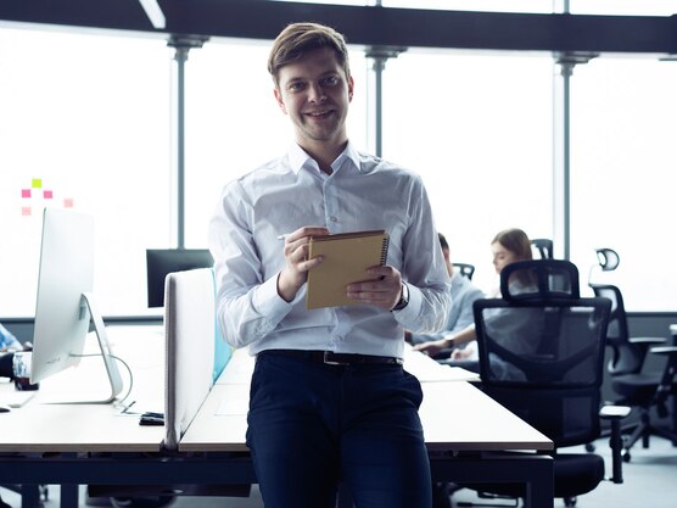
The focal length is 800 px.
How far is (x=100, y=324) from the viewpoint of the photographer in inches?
95.1

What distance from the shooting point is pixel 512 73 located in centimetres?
630

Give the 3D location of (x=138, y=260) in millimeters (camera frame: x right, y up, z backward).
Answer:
(-1464, -44, -5872)

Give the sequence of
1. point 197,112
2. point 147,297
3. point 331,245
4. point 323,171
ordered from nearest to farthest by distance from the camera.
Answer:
point 331,245 → point 323,171 → point 147,297 → point 197,112

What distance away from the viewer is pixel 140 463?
1926 millimetres

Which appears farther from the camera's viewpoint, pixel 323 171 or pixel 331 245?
pixel 323 171

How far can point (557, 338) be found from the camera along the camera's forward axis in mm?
3147

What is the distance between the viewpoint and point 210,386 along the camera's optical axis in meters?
2.58

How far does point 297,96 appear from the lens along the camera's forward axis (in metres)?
1.78

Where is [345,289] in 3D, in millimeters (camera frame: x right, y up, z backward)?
(14, -72, -1647)

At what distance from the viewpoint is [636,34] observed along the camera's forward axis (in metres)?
6.03

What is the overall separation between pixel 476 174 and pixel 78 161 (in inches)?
116

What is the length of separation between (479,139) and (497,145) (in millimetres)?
155

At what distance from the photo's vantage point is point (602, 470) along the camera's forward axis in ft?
9.00

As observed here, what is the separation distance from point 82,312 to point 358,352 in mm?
1168

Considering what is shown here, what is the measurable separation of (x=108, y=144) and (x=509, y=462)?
456 centimetres

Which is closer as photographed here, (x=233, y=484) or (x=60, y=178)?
(x=233, y=484)

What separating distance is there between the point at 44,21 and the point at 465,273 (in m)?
3.33

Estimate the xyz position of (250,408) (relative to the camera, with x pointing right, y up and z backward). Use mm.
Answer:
(-191, -335, -1743)

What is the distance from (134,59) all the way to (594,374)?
13.8ft

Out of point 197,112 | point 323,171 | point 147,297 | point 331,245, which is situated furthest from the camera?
point 197,112

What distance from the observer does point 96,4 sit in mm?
5399
